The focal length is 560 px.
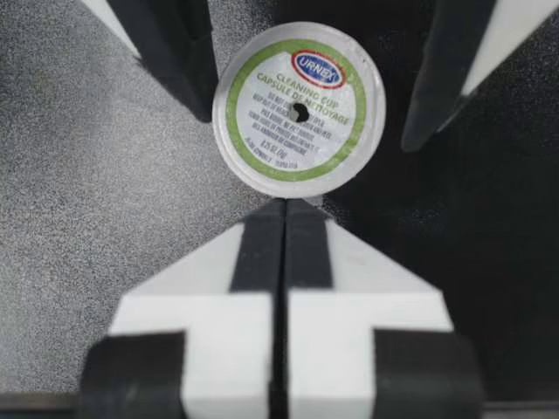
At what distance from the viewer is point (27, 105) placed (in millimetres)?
221

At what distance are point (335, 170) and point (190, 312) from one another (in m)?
0.10

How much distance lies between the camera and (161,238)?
208 mm

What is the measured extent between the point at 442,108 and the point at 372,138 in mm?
33

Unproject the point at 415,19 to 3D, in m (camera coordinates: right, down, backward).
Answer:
(0.047, -0.067, -0.189)

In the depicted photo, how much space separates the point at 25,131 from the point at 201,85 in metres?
0.10

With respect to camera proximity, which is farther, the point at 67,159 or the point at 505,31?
the point at 67,159

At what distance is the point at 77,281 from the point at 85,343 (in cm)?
2.4

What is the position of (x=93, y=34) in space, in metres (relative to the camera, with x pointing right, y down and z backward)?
(-0.071, -0.071, -0.216)

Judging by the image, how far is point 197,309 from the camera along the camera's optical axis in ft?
0.23

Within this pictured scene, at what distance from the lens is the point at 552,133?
0.18m

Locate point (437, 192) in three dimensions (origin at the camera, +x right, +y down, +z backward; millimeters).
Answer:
(54, -8, -187)

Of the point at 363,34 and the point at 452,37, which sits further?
the point at 363,34

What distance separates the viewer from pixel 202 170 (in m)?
0.20

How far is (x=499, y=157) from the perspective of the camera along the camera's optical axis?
183mm

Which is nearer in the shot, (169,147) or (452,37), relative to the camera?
(452,37)

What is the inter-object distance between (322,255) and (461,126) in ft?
0.40

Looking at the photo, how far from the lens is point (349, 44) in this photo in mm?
160

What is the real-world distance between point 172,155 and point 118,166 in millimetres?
22

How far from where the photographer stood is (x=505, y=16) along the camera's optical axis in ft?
0.33

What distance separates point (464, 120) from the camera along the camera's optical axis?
186mm
